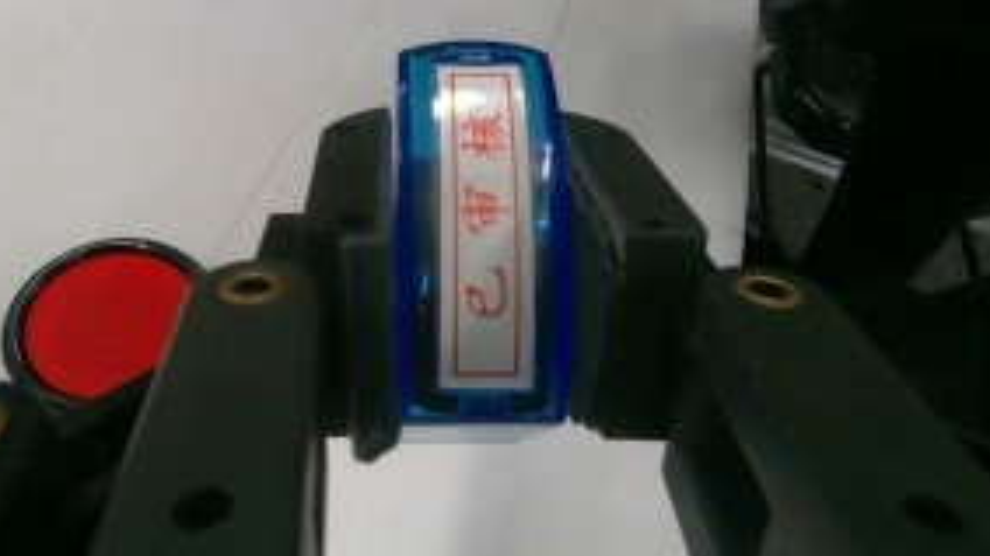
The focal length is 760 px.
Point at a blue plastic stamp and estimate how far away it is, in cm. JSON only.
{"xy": [484, 295], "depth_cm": 10.0}
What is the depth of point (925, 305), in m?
0.328
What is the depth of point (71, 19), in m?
0.347
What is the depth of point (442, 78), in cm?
10.7
